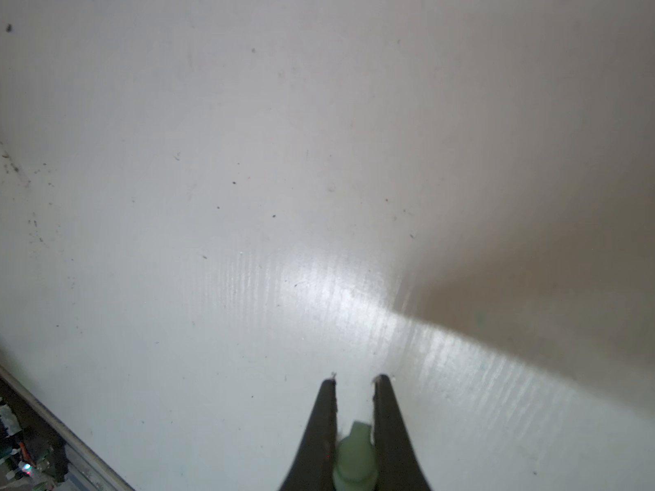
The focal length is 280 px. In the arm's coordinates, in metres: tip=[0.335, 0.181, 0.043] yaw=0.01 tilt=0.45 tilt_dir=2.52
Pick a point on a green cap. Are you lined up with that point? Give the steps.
Green cap: pixel (360, 467)
Where the gripper would land: (377, 340)
Error right in the image ≈ 0.014 m (measured in the arm's xy plane; from this camera angle, the point appears left of the landing spot)
Error up in the image ≈ 0.010 m (measured in the arm's xy plane; from this camera angle, the point appears below the landing spot)
Image right, in the arm's axes = (cos(yaw), sin(yaw)) = (cos(0.01), sin(0.01)) = (1.000, 0.010)
Image up, in the arm's axes = (-sin(yaw), cos(yaw)) = (-0.010, 1.000)
Move = error right · image right + error up · image up = 0.014 · (1.000, 0.010) + 0.010 · (-0.010, 1.000) = (0.014, 0.010) m
Goal = tip + move = (0.335, 0.181) + (0.014, 0.010) = (0.349, 0.191) m
Distance to move = √(0.014² + 0.010²) = 0.017 m
Lined up (within 0.02 m)? 0.017 < 0.02, so yes
